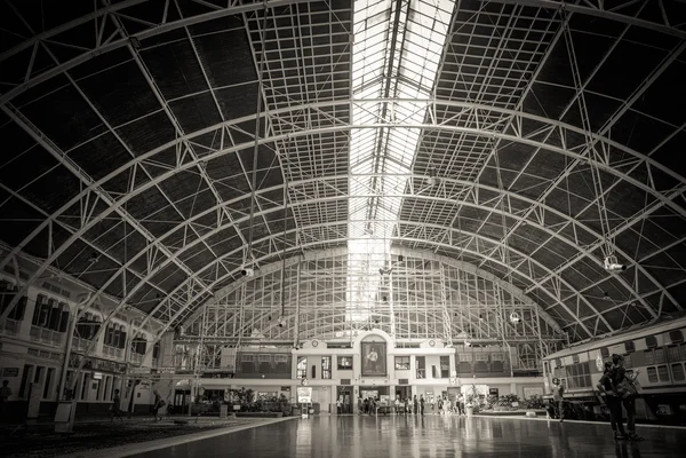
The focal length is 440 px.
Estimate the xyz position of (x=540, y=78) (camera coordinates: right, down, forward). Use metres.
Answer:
(9.67, -7.37, 21.80)

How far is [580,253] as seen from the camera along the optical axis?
34438 mm

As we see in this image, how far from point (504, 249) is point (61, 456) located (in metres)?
39.3

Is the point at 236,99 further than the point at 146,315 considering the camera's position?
No

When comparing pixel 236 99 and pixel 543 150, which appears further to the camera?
pixel 543 150

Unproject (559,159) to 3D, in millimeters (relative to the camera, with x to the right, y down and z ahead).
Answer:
(13296, -4245, 27281)

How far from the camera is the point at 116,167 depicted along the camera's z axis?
75.5 ft

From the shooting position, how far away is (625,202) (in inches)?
1080

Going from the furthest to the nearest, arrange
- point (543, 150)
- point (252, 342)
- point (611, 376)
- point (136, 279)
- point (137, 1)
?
point (252, 342), point (136, 279), point (543, 150), point (137, 1), point (611, 376)

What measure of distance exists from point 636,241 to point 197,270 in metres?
33.3

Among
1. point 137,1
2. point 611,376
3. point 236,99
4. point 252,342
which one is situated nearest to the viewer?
point 611,376

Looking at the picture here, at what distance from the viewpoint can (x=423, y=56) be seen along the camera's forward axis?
22.8 m

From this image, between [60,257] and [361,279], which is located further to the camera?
[361,279]

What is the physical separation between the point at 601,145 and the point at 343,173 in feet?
56.9

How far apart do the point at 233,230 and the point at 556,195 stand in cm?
2430

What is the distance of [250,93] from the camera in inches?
868

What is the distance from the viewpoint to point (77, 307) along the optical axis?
28.5 meters

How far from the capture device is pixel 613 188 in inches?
1064

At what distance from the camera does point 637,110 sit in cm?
2084

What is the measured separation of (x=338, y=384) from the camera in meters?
44.7

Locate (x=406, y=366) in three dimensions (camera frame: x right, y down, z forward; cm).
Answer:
(641, 1393, 4494)

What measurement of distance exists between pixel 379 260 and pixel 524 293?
1499cm

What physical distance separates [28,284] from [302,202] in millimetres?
17499
